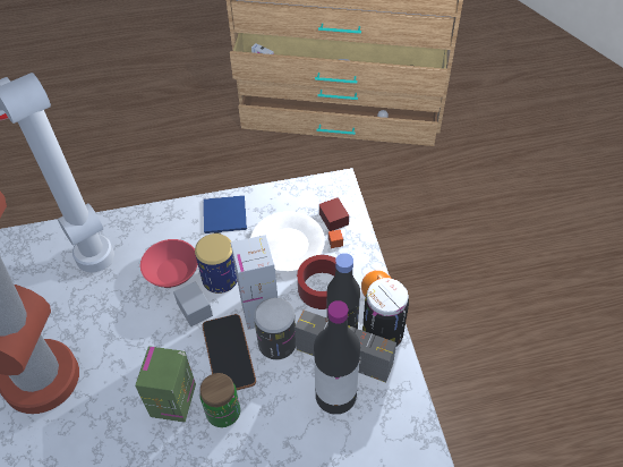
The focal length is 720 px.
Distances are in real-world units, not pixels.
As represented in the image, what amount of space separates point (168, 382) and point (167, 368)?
0.025 m

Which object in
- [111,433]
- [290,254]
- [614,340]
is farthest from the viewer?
[614,340]

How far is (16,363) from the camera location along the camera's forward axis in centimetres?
115.2

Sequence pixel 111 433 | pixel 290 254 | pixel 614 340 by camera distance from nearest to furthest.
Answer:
pixel 111 433 → pixel 290 254 → pixel 614 340

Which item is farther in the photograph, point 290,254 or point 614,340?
point 614,340

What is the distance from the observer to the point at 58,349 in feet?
4.401

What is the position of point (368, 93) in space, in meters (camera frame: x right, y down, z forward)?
(0.225, -0.551, 2.831)

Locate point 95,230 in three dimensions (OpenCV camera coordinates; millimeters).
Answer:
(-422, -5, 1414)

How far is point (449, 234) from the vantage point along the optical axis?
268.7cm

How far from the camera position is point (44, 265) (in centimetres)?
150.1

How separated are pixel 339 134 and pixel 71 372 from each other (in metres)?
1.863

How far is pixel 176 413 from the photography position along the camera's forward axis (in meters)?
1.257

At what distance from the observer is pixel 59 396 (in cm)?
129.0

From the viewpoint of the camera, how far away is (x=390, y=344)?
127.8cm

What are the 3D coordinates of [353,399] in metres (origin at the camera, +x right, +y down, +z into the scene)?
(0.076, 0.297, 1.280)

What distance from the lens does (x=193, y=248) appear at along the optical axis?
1476 millimetres

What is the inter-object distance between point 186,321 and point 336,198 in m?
0.415

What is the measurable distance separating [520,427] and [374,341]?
116.1cm

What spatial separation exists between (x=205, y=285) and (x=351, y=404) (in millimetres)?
383

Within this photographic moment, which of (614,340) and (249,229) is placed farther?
(614,340)

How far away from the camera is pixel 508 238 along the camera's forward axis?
267.0 cm

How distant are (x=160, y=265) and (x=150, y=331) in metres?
0.153
